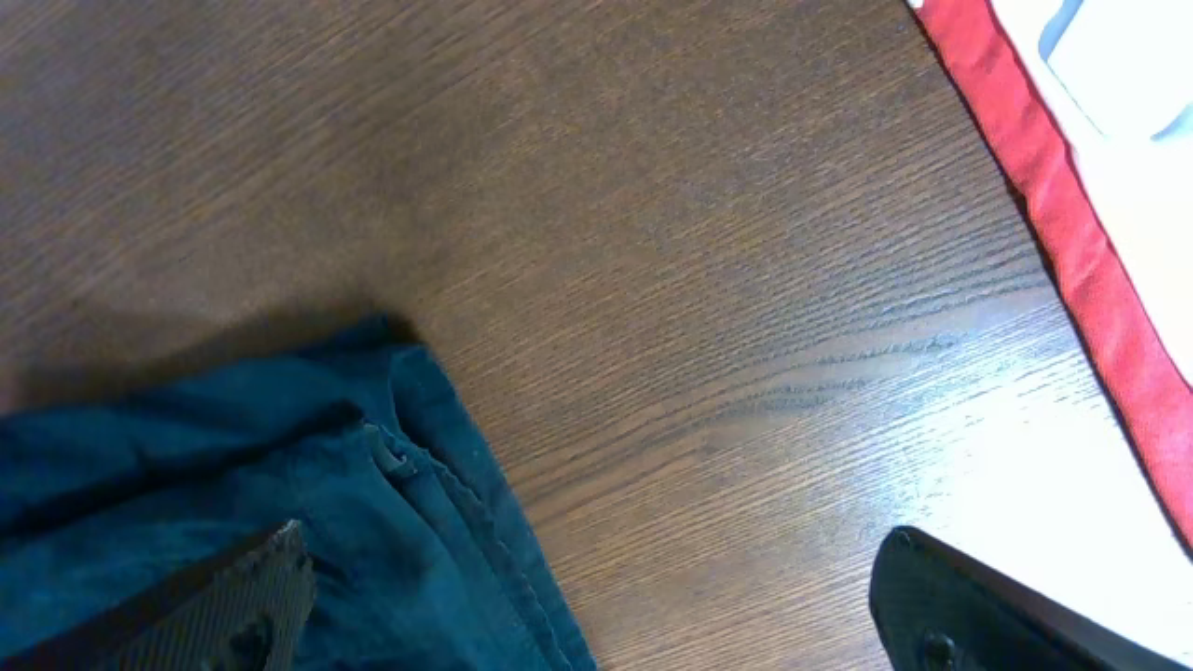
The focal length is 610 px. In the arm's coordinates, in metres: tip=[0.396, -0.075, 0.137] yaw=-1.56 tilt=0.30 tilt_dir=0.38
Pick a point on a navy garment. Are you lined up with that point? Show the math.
Navy garment: at (321, 437)
Spot straight below the gripper: (635, 366)
Error right in the picture ≈ -0.130 m
Error up in the picture ≈ -0.031 m
Picture right, in the arm's axes = (cos(yaw), sin(yaw)) = (cos(-1.56), sin(-1.56)) = (0.011, -1.000)
Picture up, in the arm's axes = (-sin(yaw), cos(yaw)) = (1.000, 0.011)
Move = error right × picture right + error up × picture up = -0.130 × (0.011, -1.000) + (-0.031) × (1.000, 0.011) = (-0.032, 0.130) m
New position = tip + move = (0.396, -0.075) + (-0.032, 0.130) = (0.364, 0.055) m
Distance to move = √((-0.032)² + 0.130²) = 0.134 m
Lined up (within 0.02 m)? 0.134 ≥ 0.02, so no
